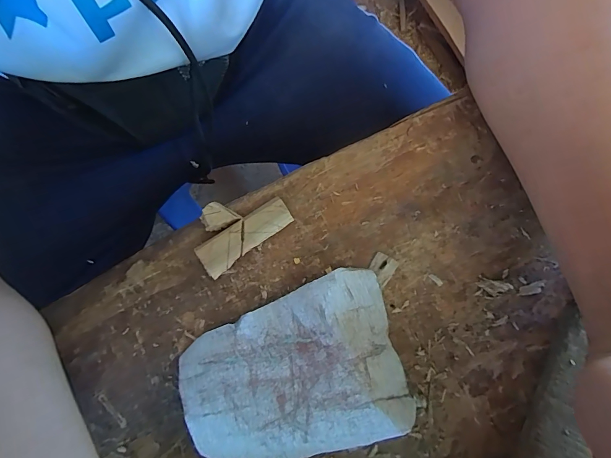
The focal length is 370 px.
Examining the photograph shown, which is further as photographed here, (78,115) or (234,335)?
(78,115)

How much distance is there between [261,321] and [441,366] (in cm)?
10.5

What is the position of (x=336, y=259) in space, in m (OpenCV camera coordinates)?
(0.020, 0.018, 0.228)

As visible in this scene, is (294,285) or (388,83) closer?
(294,285)

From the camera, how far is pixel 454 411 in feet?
0.675

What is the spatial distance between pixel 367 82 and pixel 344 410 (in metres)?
0.354

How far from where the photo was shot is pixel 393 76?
0.426 metres

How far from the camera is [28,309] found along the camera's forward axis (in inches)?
8.63

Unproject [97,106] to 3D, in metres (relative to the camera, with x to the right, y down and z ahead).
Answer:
(-0.225, -0.133, 0.393)

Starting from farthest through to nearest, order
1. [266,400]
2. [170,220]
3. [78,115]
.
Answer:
[170,220] > [78,115] > [266,400]

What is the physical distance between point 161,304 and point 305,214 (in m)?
0.104

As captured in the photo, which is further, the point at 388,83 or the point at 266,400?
the point at 388,83

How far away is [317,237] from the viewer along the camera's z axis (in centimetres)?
23.2

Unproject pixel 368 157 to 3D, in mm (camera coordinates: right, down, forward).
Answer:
(43, -48, 242)

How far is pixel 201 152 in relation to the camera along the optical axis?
0.421m

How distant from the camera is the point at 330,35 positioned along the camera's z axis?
16.46 inches

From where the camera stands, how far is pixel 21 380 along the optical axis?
0.173 metres

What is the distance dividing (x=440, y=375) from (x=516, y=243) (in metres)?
0.092

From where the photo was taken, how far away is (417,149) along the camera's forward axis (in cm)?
24.1

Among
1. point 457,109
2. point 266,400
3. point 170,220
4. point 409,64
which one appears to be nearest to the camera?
point 266,400

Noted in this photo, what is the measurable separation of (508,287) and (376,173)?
10.4cm

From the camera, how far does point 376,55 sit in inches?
16.83

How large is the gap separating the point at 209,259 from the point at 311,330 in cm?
7.3
